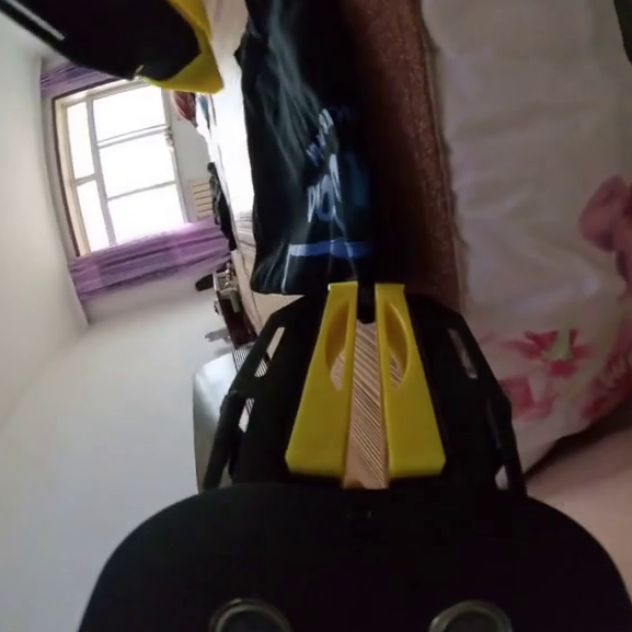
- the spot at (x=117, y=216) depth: 14.4 feet
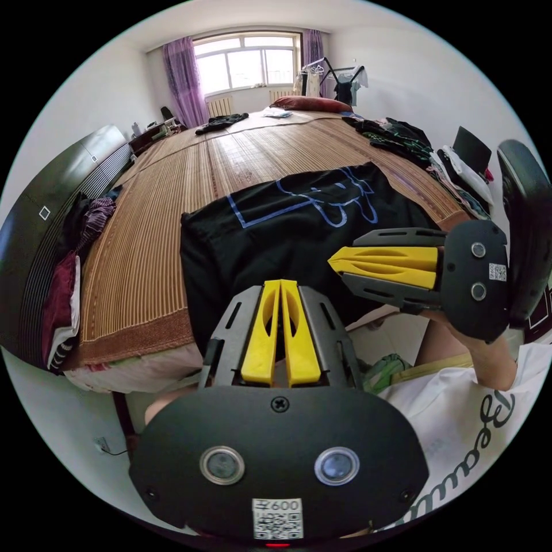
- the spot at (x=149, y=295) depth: 1.1 feet
